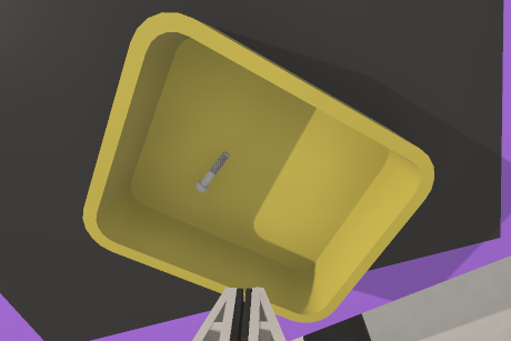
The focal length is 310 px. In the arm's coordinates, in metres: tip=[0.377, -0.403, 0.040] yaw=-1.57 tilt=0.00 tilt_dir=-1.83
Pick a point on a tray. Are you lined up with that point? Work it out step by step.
Tray: pixel (272, 186)
Going straight down, the gripper lands at: (255, 185)
Offset right in the image ≈ 0.011 m
Offset up in the image ≈ -0.001 m
Image right, in the arm's axes = (cos(yaw), sin(yaw)) = (cos(-1.57), sin(-1.57)) = (0.001, -1.000)
Image up, in the arm's axes = (-sin(yaw), cos(yaw)) = (1.000, 0.001)
Move = offset right * image right + offset up * image up = 0.011 * (0.001, -1.000) + (-0.001) * (1.000, 0.001) = (-0.001, -0.011) m
New position = tip + move = (0.377, -0.403) + (-0.001, -0.011) = (0.376, -0.414) m
Length of the move = sqrt((-0.001)^2 + (-0.011)^2) = 0.011 m
Lined up (within 0.02 m)? 0.011 < 0.02, so yes
